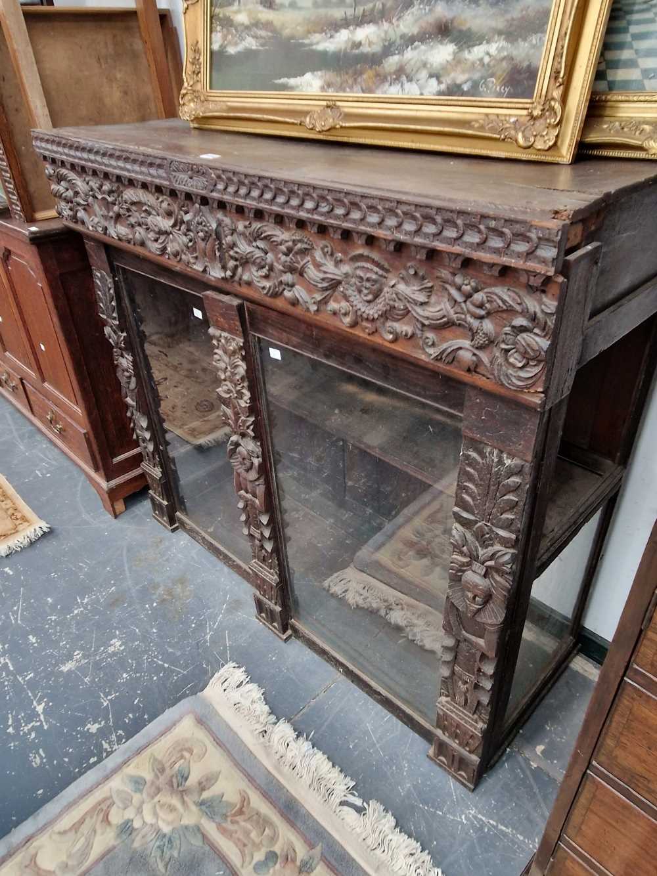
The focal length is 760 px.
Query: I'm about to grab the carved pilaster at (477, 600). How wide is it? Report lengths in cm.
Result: 11.4 cm
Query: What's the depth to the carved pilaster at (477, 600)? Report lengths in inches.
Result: 58.6 in
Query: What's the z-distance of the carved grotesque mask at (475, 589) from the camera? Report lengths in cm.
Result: 147.5 cm
